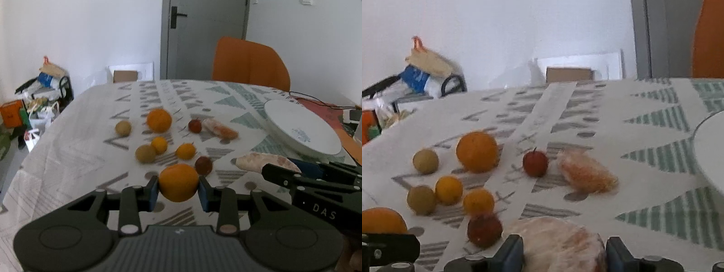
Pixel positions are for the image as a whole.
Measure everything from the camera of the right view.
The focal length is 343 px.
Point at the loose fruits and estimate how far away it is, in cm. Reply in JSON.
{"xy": [449, 189], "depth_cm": 28.0}
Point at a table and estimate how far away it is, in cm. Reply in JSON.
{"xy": [648, 133], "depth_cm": 34.1}
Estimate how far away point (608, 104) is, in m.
0.433
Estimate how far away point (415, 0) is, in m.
1.746
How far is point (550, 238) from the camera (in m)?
0.133
